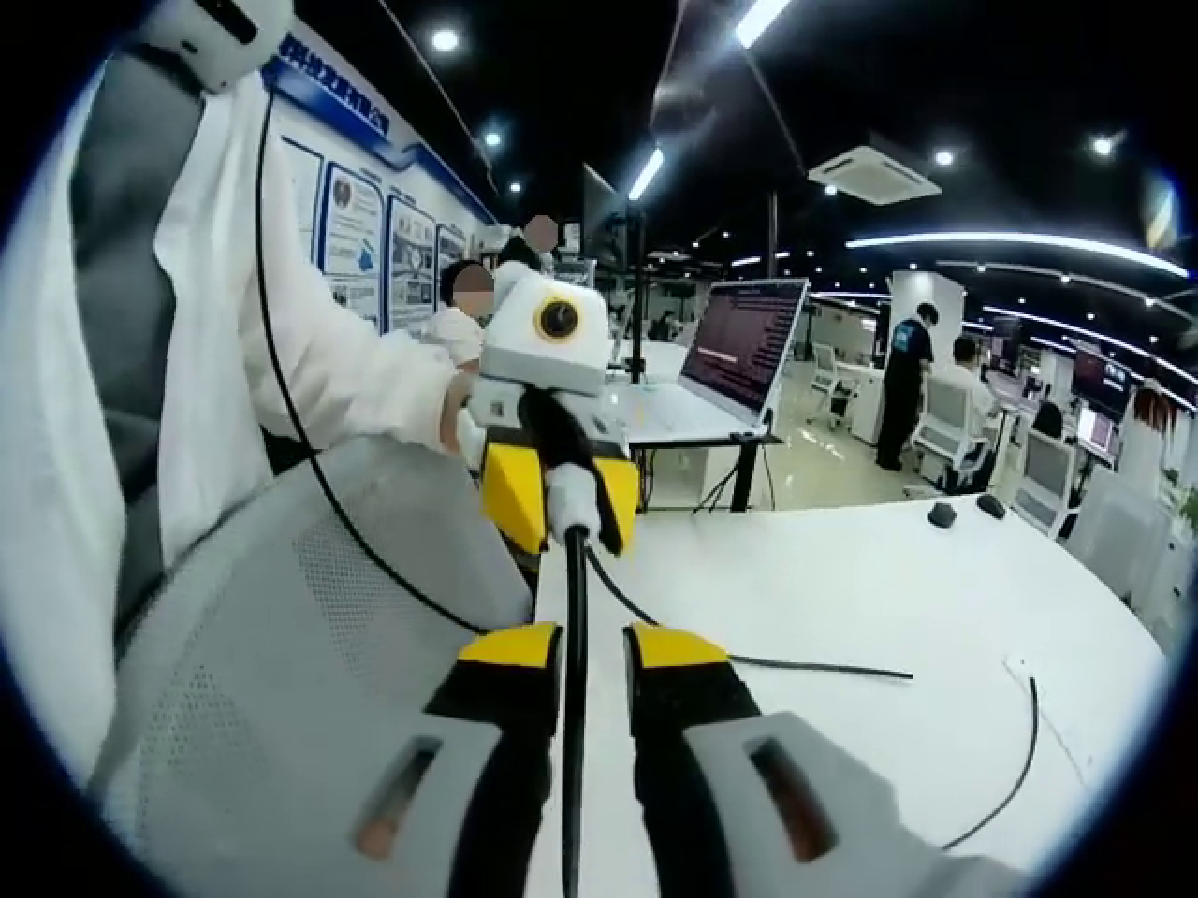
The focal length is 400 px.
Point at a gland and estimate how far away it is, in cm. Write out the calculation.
Position in the image: (571, 507)
Opposite edges: (546, 506), (596, 500)
Apparent span = sqrt((596 - 546)^2 + (506 - 500)^2) = 50 px
Actual span: about 2.1 cm
Depth = focal length * actual span / apparent span = 400 * 2.1 / 50 = 16.8 cm
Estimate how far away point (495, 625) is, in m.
0.350
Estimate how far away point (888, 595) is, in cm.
41.3
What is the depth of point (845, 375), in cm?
390.8
